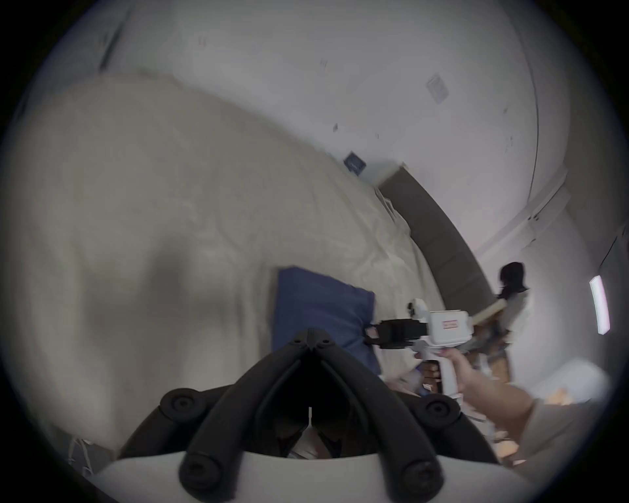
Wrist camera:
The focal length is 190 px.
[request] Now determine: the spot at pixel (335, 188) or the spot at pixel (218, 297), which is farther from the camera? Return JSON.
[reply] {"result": "spot at pixel (335, 188)"}
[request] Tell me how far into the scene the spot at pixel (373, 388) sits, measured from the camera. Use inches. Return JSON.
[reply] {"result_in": 2.0}
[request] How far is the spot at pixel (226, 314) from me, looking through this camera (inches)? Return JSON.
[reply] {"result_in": 7.4}
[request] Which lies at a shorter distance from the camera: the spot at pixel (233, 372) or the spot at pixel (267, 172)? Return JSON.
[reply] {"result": "spot at pixel (233, 372)"}
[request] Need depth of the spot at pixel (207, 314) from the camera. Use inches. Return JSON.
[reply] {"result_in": 6.8}
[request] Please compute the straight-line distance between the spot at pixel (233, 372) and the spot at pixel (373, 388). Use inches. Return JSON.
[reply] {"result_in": 6.5}
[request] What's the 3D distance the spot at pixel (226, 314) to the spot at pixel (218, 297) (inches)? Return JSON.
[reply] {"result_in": 0.8}
